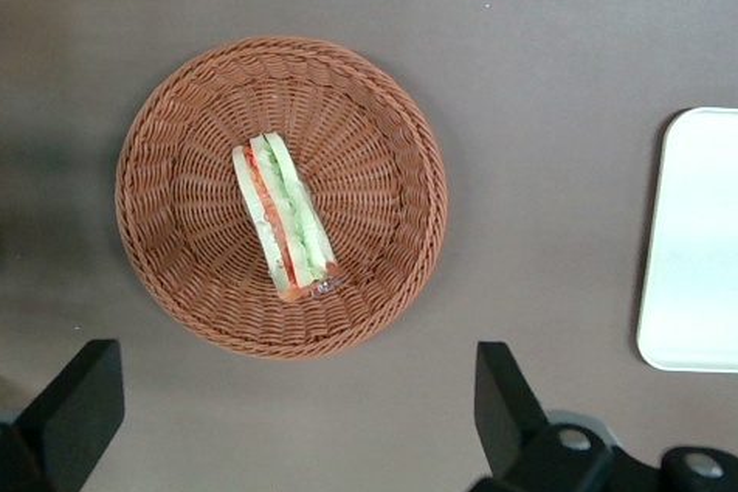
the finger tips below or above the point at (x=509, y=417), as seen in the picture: above
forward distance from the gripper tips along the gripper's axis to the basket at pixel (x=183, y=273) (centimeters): 39.2
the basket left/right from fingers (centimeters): left: 14.2
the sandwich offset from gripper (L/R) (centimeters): left: 4.1
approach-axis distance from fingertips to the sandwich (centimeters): 32.9
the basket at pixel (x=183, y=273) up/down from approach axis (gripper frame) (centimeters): down: 12.5
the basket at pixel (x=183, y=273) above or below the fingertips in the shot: above
